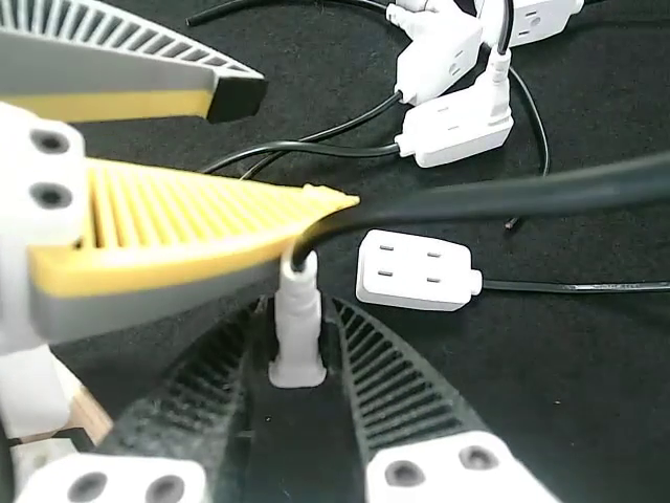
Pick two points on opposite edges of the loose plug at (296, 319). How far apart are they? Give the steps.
Actual size: about 1.2 cm
Opposite edges: (274, 319), (321, 319)
Size in the image = 321 - 274 = 47 px
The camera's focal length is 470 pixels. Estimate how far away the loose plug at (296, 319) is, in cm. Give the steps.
Depth = focal length * actual size / size in the image = 470 * 1.2 / 47 = 12.0 cm
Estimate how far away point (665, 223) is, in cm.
23.3
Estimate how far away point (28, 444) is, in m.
0.189
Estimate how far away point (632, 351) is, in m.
0.210
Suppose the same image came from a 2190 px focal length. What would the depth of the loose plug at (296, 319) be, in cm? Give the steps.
Depth = focal length * actual size / size in the image = 2190 * 1.2 / 47 = 55.9 cm
